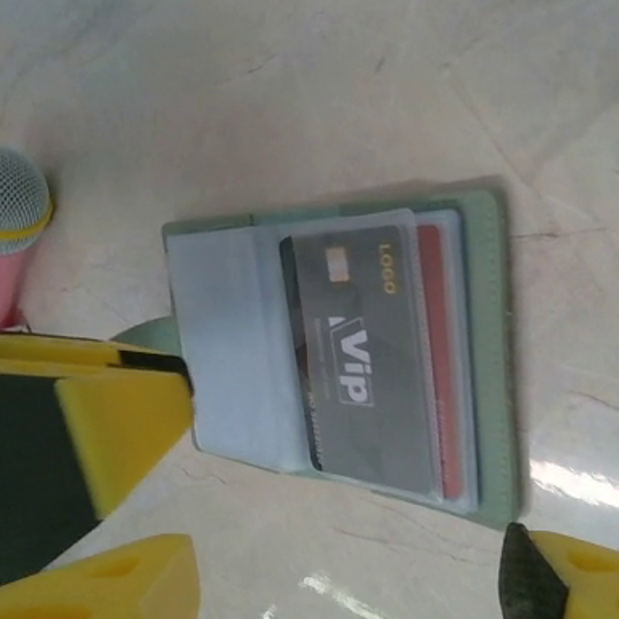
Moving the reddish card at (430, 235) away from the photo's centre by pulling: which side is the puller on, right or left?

right

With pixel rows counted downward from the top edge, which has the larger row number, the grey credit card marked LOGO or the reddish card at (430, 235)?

the grey credit card marked LOGO

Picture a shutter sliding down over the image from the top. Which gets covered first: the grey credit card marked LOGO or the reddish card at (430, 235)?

the reddish card

